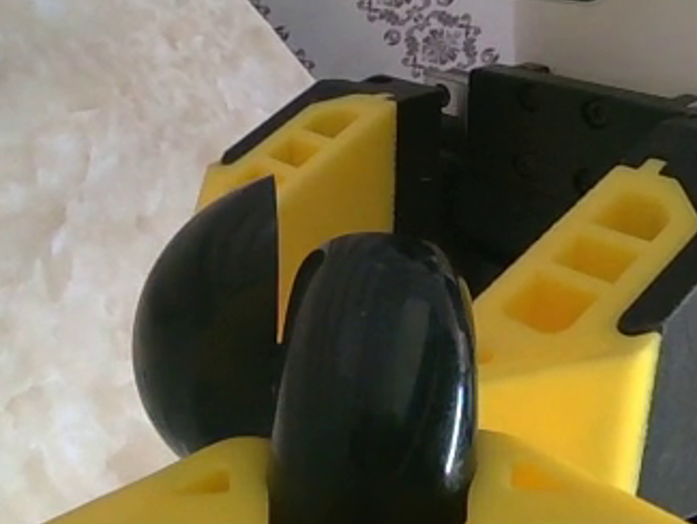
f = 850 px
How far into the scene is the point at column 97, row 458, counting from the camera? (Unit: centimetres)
36.7 cm
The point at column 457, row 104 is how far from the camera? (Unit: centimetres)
20.4 cm
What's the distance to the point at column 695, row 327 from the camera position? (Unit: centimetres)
12.3 cm
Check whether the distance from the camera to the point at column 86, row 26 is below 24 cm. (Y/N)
N
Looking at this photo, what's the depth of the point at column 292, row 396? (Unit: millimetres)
81 mm
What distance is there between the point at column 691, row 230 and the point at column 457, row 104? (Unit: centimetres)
8.7 cm
